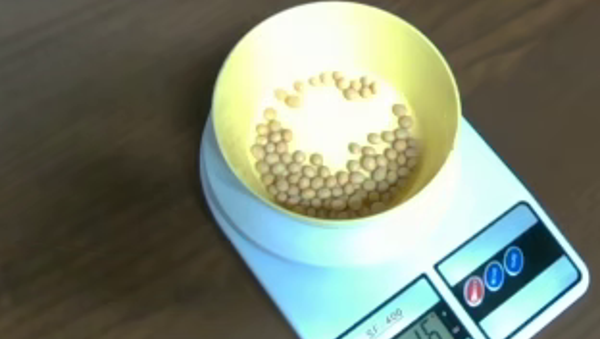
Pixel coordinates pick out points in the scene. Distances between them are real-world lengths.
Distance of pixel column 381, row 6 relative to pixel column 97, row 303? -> about 26.1 centimetres
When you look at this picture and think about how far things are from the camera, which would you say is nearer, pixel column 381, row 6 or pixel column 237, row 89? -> pixel column 237, row 89
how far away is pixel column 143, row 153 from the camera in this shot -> about 38.8 centimetres
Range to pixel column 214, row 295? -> about 35.0 centimetres
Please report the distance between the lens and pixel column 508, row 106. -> about 39.4 centimetres
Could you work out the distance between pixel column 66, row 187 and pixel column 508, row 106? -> about 27.6 centimetres
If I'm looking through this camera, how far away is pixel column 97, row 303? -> about 35.1 centimetres
